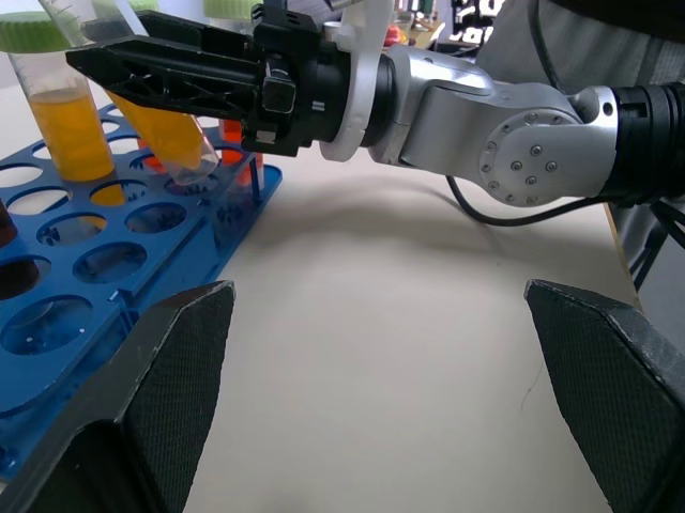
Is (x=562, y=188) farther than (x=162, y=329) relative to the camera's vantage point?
Yes

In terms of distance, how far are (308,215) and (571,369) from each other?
22.5 cm

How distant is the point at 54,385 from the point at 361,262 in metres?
0.163

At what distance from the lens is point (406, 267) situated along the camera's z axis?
0.250 metres

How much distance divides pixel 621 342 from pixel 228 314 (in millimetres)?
77

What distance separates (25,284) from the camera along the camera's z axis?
0.172 meters

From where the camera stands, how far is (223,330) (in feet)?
0.305

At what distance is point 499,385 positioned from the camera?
0.623 feet

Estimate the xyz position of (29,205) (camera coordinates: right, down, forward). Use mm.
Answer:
(-167, -28, 221)

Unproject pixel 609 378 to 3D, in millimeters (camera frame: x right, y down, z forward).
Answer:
(44, 20, 70)

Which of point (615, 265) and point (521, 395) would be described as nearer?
point (521, 395)

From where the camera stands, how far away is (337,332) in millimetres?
208

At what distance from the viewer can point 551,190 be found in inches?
8.96

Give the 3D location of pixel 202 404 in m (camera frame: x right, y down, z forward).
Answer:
(-0.027, 0.028, 0.080)

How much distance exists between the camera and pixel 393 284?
23.8 cm

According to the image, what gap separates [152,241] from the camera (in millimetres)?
185

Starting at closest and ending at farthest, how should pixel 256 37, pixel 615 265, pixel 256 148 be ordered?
1. pixel 256 37
2. pixel 256 148
3. pixel 615 265

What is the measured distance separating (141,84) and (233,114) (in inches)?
1.53

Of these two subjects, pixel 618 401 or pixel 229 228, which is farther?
pixel 229 228

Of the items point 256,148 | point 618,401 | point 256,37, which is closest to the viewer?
point 618,401

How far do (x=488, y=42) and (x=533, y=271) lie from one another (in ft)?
1.935

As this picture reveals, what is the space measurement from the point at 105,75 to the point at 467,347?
0.198 metres

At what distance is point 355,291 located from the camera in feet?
0.762
